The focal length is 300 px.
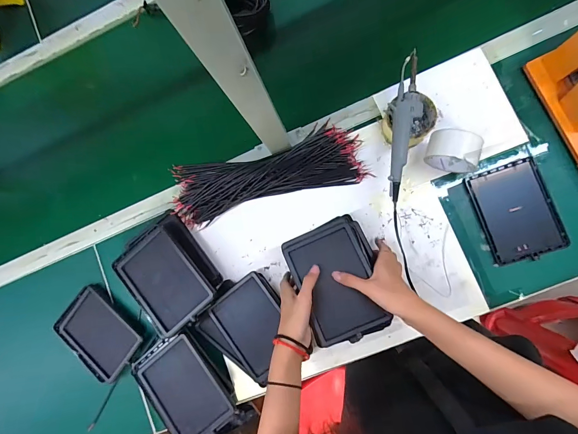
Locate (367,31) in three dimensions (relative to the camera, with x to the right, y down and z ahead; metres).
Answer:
(0.173, -0.410, 0.672)

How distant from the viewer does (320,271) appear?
1.572 ft

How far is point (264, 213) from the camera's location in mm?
701

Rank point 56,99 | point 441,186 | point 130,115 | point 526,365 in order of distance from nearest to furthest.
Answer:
point 526,365 < point 441,186 < point 56,99 < point 130,115

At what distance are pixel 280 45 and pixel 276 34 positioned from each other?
0.021 m

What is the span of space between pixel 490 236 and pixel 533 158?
0.507 ft

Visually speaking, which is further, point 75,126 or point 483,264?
point 75,126

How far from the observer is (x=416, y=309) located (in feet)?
1.334

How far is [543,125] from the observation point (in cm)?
53.3

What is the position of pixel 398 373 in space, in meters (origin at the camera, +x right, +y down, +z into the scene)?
(0.174, 0.249, 0.484)

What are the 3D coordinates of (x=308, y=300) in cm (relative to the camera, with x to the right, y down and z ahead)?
(2.7, 11.9, 43.6)

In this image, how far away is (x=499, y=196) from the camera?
1.754 feet

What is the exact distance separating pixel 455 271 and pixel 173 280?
507 mm

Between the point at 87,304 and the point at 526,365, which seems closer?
the point at 526,365

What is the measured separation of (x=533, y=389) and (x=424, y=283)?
24.4 centimetres

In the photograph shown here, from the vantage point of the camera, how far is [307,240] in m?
0.500

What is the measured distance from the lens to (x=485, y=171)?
541mm

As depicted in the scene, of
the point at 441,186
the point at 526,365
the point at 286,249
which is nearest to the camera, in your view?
the point at 526,365

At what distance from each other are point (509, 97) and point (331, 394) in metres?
0.774

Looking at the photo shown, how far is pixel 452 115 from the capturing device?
56.0cm

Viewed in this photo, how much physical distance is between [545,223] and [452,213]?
0.148 m

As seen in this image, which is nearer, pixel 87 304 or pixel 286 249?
pixel 286 249

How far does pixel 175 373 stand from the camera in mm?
560
